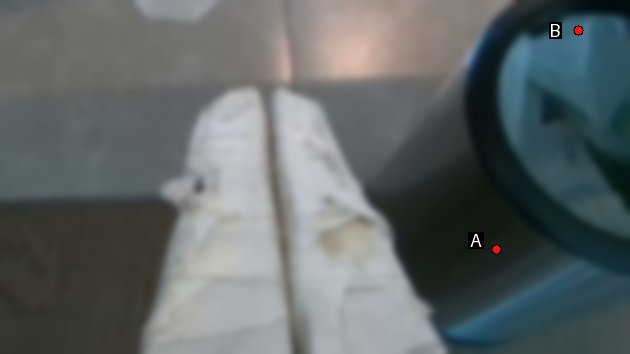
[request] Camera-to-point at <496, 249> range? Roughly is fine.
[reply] Around 470 millimetres.
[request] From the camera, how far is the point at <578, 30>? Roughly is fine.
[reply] Roughly 489 millimetres.
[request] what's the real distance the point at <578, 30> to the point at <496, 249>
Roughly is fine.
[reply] Approximately 174 millimetres.
